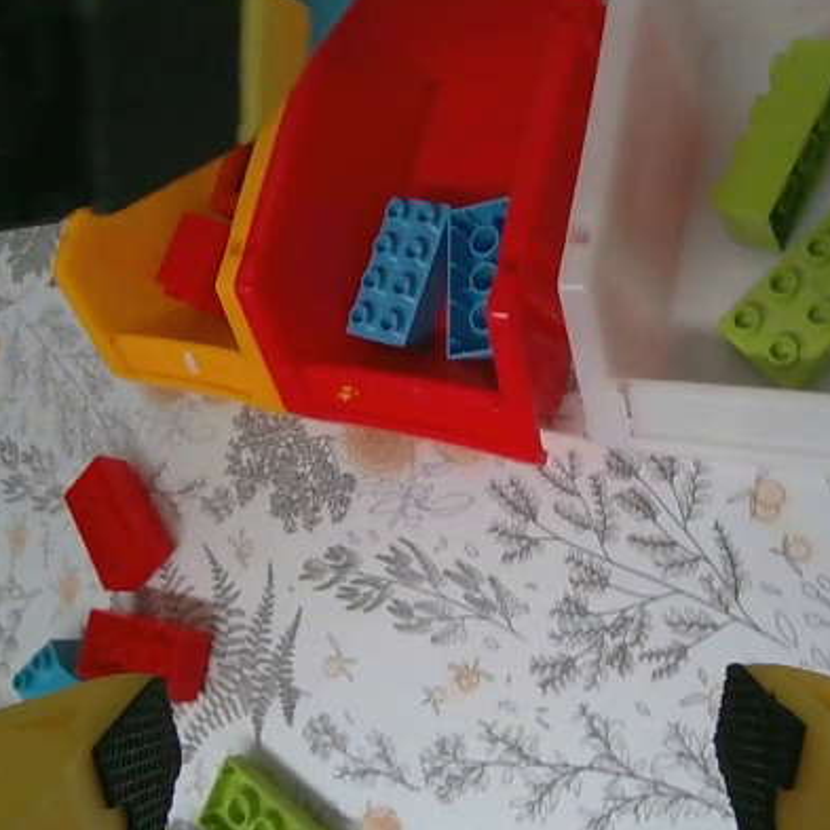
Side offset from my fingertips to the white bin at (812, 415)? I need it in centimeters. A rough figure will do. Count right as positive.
+11
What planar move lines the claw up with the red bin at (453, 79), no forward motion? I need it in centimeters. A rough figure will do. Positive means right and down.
(+1, -4)
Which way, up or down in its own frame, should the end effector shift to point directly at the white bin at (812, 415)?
down
